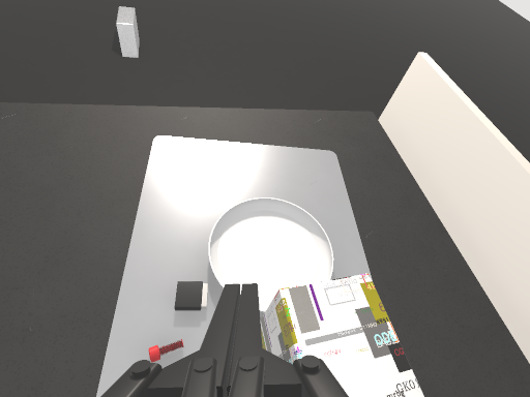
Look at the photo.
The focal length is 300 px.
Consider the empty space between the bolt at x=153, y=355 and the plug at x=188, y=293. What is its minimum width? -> Approx. 34 mm.
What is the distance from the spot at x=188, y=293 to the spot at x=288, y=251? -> Approx. 151 mm.
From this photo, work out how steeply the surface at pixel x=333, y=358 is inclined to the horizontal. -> Approx. 0°.
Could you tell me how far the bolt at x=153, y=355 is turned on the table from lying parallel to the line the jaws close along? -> Approx. 21°.
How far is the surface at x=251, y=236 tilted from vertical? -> Approx. 90°.
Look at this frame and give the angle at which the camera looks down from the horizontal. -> Approx. 52°.
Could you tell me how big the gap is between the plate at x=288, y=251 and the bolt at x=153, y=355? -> Approx. 71 mm.
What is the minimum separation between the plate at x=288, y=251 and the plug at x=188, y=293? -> Approx. 12 mm.
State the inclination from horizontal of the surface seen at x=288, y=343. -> Approx. 89°.
